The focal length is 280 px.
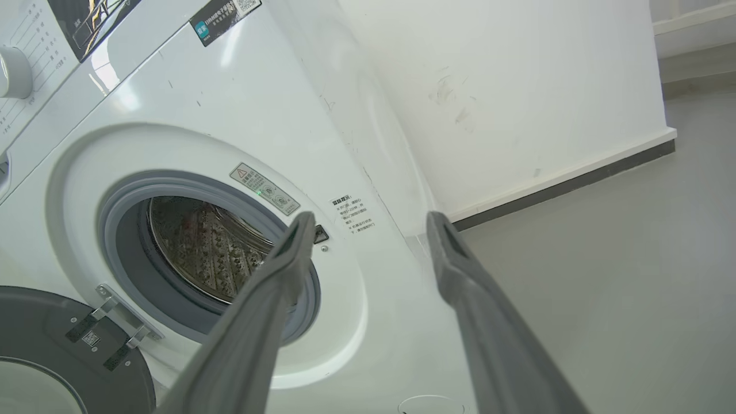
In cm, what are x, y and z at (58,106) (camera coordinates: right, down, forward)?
(-33.8, -10.7, 29.6)

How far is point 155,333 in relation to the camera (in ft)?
1.657

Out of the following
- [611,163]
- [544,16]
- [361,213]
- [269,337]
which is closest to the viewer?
[269,337]

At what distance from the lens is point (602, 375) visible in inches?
18.68

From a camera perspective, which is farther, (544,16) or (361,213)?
(544,16)

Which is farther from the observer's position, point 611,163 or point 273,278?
point 611,163

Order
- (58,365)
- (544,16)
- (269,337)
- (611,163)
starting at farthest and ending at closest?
(611,163)
(544,16)
(58,365)
(269,337)

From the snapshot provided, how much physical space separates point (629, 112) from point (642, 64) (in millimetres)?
124

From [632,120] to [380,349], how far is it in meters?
0.921

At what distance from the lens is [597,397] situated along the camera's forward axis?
0.454m

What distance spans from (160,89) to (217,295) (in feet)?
1.417

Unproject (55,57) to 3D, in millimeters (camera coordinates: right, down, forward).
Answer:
(-321, -150, 274)

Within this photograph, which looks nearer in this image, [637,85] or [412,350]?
[412,350]

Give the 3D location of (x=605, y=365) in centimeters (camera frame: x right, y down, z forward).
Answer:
(42.5, 29.0, 48.4)

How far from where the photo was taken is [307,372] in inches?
19.61

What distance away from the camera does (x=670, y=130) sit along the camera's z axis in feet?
2.491

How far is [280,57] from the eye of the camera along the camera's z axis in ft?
0.809

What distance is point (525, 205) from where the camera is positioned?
0.927 m

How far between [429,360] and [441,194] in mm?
615

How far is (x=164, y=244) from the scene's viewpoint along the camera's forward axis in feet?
1.745

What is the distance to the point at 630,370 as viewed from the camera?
459 mm

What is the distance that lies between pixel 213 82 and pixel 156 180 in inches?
6.41

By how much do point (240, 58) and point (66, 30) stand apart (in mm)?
189
